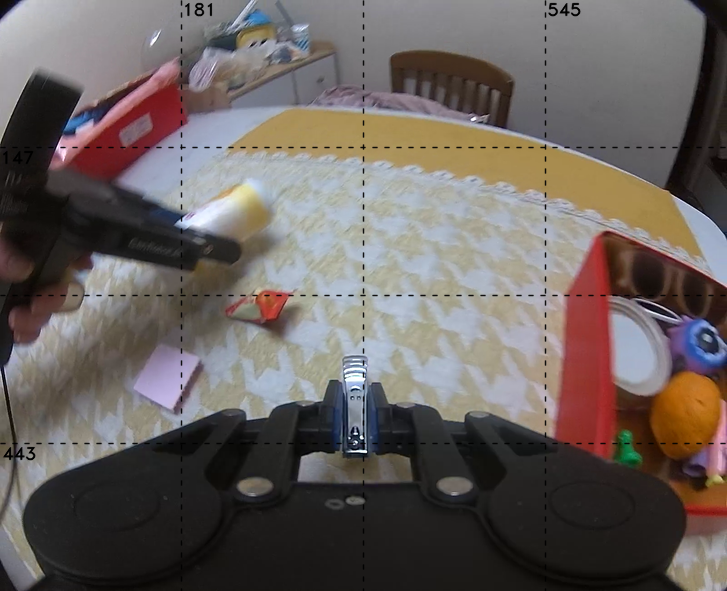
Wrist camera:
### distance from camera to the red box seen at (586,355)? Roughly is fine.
~16cm.

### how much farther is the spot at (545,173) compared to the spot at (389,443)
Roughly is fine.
~25cm.

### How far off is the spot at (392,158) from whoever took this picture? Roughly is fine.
~37cm.

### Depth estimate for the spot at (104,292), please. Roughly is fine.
~28cm.

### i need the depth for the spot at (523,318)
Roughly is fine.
~22cm.

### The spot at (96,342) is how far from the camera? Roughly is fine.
~24cm.

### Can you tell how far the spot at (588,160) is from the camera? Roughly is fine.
~37cm.

